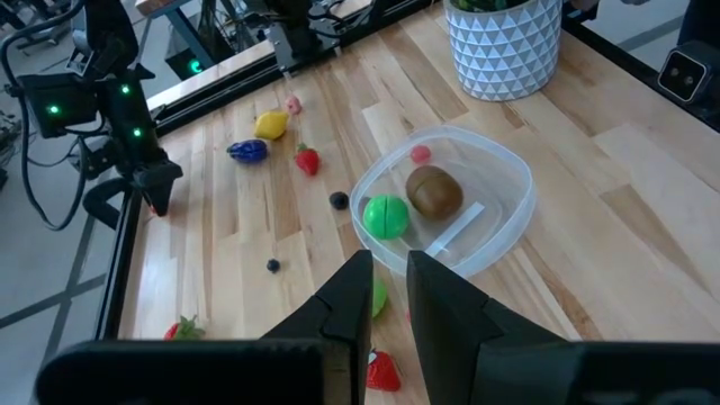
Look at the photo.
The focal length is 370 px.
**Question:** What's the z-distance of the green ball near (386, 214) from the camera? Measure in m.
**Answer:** It's 0.375 m away.

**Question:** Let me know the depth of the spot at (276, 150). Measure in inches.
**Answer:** Approximately 22.7 in.

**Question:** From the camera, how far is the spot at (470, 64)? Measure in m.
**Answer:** Around 0.454 m.

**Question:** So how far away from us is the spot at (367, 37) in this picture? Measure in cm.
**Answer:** Around 68.4 cm.

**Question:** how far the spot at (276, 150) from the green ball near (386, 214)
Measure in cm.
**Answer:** Roughly 27.7 cm in a straight line.

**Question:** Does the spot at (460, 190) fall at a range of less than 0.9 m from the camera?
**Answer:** yes

